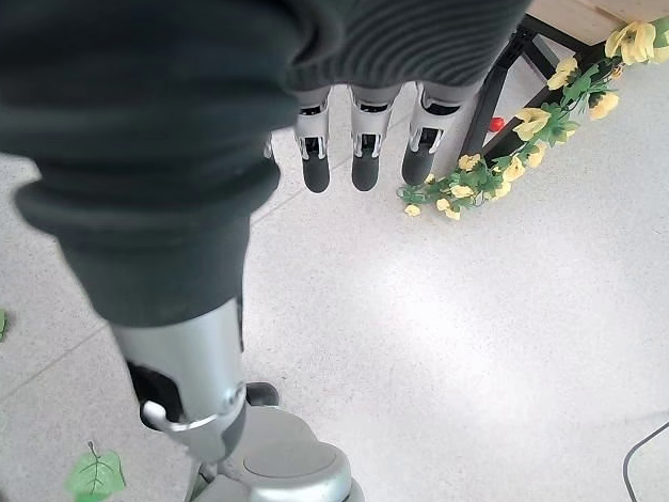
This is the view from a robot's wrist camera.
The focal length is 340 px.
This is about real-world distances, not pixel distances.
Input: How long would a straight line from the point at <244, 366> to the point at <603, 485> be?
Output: Looks like 0.633 metres.
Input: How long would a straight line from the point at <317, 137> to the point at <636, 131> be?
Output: Looks like 1.026 metres.
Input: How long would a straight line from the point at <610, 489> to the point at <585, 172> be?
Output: Looks like 0.621 metres.
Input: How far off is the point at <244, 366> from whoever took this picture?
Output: It's 0.530 metres away.
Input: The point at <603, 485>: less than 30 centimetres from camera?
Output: nope
